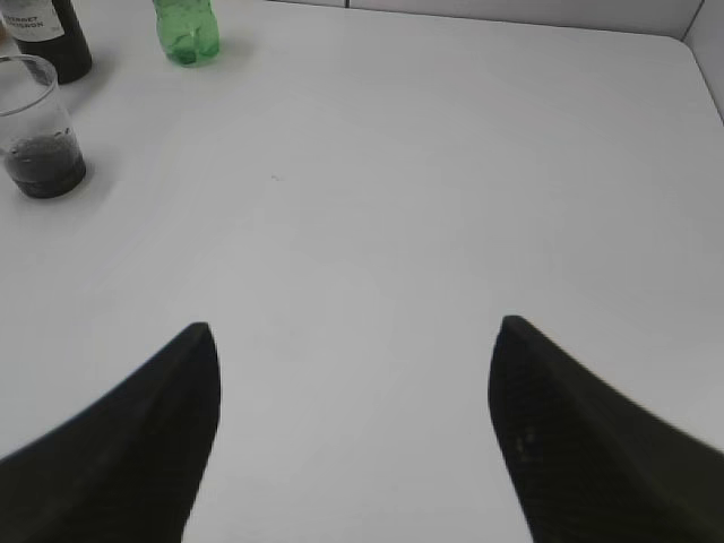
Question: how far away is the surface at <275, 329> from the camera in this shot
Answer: 14.6 in

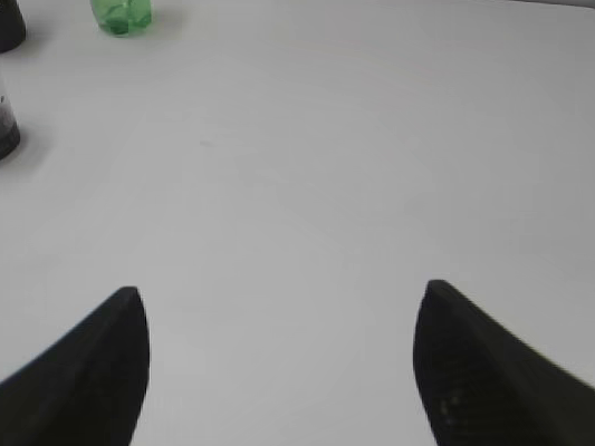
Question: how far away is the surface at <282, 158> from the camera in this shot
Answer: 18.1 in

